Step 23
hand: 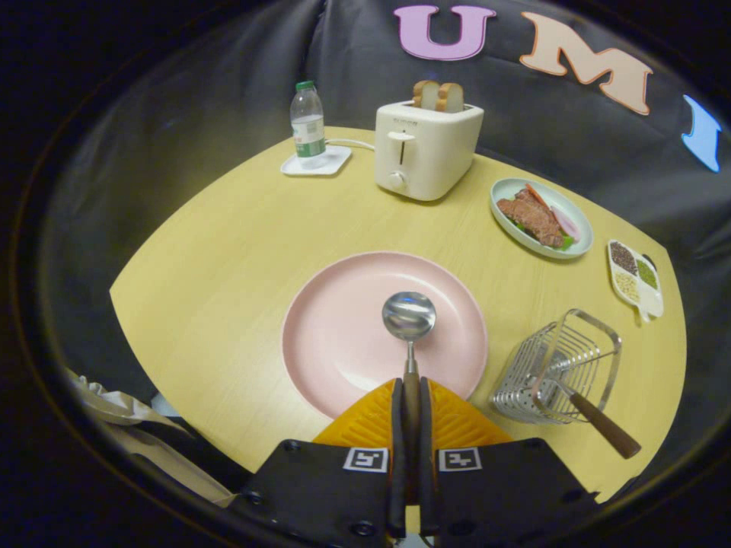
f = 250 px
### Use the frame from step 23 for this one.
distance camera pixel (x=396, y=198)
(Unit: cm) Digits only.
40.0

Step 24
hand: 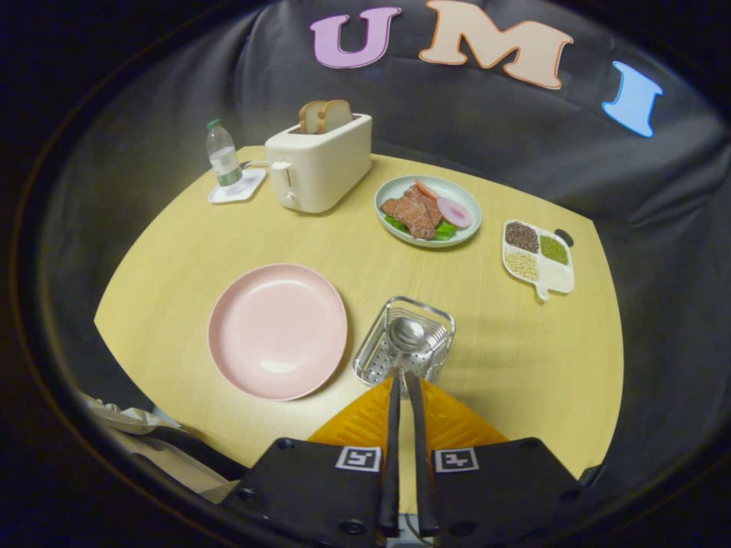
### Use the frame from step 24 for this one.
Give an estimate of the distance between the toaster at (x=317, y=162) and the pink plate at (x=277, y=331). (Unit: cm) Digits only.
29.4

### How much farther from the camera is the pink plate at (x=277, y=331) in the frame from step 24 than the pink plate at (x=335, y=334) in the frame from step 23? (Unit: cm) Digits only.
6.6

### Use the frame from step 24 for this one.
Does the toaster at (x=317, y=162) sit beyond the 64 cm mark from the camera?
No

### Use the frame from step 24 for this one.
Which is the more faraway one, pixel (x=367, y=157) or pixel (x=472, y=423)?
pixel (x=367, y=157)

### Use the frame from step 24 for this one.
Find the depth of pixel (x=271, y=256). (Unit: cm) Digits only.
40.9

